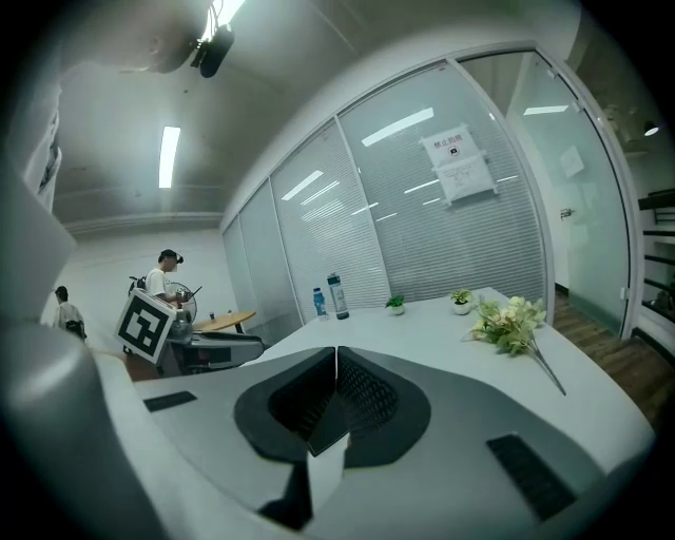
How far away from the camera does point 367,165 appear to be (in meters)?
1.099

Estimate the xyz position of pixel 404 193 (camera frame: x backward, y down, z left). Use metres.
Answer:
(-0.992, -0.521, -0.462)

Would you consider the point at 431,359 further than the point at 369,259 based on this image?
No

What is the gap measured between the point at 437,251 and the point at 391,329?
0.664 meters

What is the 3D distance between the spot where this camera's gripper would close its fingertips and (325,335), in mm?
641

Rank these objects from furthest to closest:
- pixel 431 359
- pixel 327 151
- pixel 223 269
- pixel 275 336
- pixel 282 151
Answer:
pixel 223 269 > pixel 275 336 > pixel 282 151 > pixel 327 151 > pixel 431 359

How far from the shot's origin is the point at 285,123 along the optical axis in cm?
154.0

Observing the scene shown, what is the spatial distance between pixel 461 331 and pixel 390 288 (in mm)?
764

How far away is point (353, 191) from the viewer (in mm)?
1202

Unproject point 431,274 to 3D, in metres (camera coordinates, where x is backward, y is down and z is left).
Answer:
(-0.978, 0.038, -0.633)

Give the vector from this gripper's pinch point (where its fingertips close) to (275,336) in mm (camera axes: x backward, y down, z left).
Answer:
(-2233, 1031, 974)

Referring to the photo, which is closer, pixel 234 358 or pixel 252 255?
pixel 234 358

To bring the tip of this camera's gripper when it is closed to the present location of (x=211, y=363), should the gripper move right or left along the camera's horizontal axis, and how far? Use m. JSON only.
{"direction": "left", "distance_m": 0.149}

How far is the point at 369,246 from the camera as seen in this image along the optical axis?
119.7 cm

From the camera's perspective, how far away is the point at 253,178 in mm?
2072

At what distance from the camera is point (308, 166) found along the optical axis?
1.438 metres

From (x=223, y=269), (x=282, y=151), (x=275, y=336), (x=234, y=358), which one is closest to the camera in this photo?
(x=234, y=358)

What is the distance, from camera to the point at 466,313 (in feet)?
1.592

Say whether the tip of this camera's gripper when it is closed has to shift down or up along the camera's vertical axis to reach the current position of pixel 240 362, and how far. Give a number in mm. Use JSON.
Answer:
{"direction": "down", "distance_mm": 75}

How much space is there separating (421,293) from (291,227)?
1.434 metres

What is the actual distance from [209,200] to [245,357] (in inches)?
171.19

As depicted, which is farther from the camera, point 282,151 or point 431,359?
point 282,151

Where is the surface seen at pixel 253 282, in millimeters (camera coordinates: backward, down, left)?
(-2473, 218, 1393)

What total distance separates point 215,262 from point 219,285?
1.741 ft

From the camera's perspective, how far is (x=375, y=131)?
0.999 meters

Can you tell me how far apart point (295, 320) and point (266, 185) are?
5.992ft

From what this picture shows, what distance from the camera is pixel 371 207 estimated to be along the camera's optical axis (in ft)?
3.763
